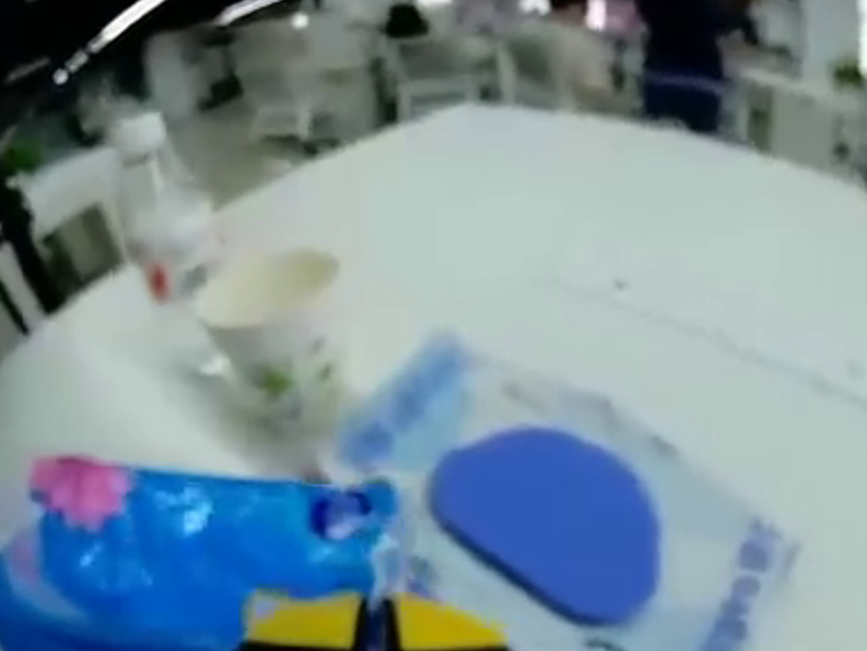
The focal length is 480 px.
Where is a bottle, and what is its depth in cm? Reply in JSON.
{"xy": [170, 230], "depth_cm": 24.9}
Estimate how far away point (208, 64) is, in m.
3.87
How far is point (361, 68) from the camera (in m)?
2.70
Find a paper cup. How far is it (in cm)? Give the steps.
Position in the image: (264, 302)
Edges: (265, 256), (272, 420)
Apparent size = sqrt((272 - 265)^2 + (420 - 256)^2) = 164 px
True size ≈ 8.9 cm
Distance = focal length * true size / apparent size = 480 * 8.9 / 164 = 26.0 cm
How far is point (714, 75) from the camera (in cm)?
135.9
